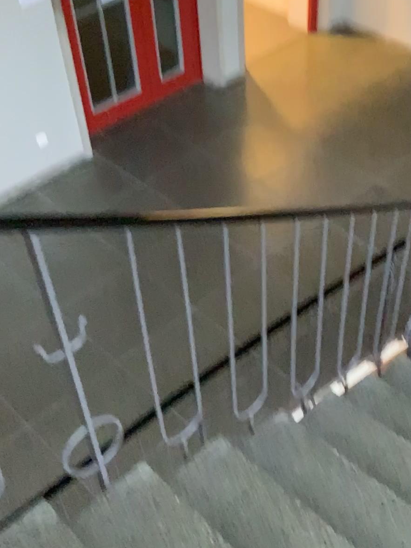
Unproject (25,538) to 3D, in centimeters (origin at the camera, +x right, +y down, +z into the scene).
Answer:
(-42, 62, 175)

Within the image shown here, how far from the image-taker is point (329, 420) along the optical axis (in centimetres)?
277

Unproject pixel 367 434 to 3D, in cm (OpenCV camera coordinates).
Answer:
(60, 59, 271)

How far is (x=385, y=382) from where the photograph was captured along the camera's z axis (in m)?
3.13

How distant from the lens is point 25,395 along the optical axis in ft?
15.1

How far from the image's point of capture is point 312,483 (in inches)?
92.7

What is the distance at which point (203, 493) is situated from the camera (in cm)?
217

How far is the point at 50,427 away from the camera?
14.7 ft

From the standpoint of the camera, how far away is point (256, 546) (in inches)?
79.3

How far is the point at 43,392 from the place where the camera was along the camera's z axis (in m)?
4.67

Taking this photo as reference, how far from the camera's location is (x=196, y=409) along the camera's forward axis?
2259 mm
